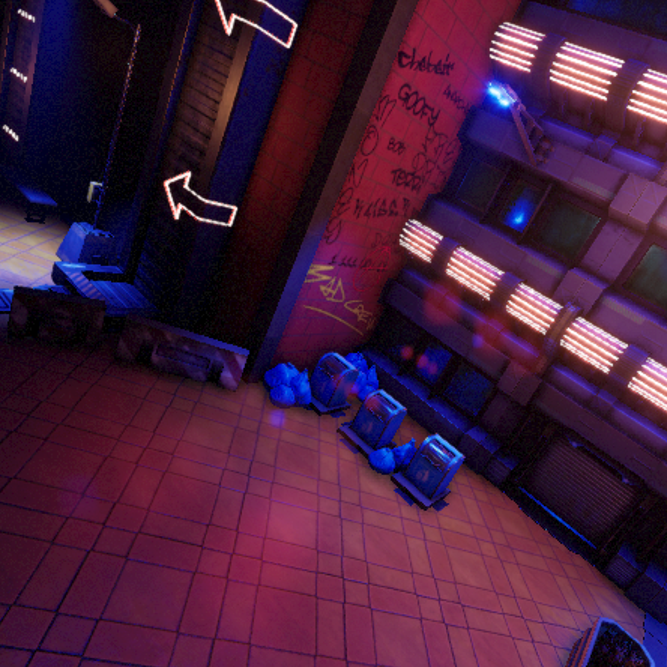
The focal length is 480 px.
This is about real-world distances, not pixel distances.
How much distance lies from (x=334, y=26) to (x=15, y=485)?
9.48 m

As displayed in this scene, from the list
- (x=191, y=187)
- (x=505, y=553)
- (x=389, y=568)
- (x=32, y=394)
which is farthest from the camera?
(x=191, y=187)

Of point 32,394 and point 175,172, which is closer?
point 32,394

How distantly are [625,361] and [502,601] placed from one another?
5340 mm

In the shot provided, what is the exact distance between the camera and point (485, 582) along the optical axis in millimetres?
8410

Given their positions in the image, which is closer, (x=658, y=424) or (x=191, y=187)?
(x=658, y=424)

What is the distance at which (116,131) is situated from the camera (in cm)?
1251

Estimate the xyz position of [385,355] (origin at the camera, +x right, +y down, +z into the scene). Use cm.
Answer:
(163, 71, 1442)

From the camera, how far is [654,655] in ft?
26.9

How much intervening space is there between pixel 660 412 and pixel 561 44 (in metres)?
8.09

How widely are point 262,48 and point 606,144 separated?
24.2ft

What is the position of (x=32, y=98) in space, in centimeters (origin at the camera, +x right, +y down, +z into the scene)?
(-865, -677, 1599)

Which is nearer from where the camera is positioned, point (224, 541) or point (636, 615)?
point (224, 541)

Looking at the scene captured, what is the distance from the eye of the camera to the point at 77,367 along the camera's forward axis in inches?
383

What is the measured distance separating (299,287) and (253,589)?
6.29m

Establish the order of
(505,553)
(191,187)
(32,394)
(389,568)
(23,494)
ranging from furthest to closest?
(191,187), (505,553), (32,394), (389,568), (23,494)

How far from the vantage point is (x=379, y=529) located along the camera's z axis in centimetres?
867

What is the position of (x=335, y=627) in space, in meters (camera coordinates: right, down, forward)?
(0.05, 4.19, 6.54)

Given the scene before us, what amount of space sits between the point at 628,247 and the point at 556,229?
70.0 inches

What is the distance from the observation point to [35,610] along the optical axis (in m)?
5.54

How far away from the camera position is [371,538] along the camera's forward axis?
8.39m

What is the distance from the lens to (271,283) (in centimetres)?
1087

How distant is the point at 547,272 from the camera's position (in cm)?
1080
